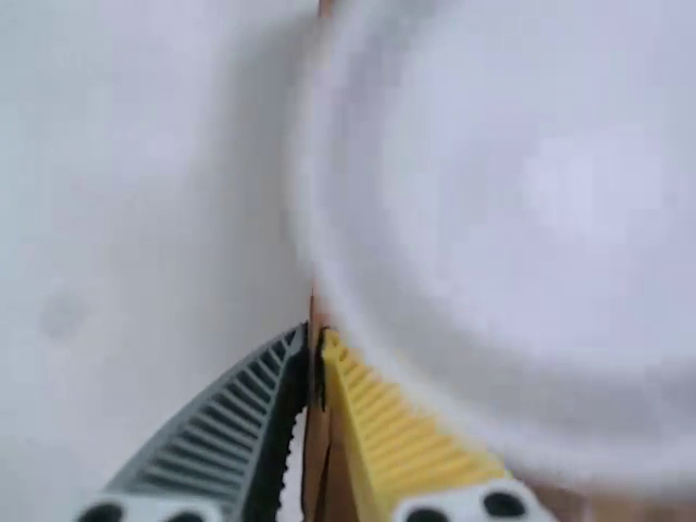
The point at (94,58) sits 171 mm from the camera.
From the lens, the point at (124,237) is about 166 mm away.
The distance from the camera to the point at (92,332) is 163 mm.
Of the point at (181,427) and the point at (185,143), the one sitting further away is the point at (185,143).
